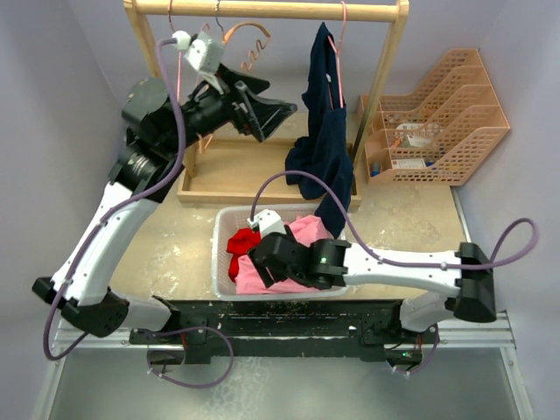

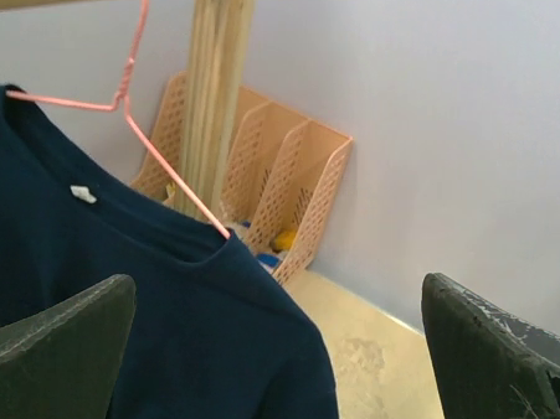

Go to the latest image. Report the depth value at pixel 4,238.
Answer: about 19.2 inches
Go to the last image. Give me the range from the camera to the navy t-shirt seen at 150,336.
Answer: about 17.0 inches
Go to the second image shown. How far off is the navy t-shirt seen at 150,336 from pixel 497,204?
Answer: about 21.6 inches
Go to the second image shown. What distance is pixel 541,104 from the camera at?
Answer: about 24.7 inches
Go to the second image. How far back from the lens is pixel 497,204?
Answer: about 28.5 inches
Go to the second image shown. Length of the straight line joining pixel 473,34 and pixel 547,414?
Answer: about 26.1 inches
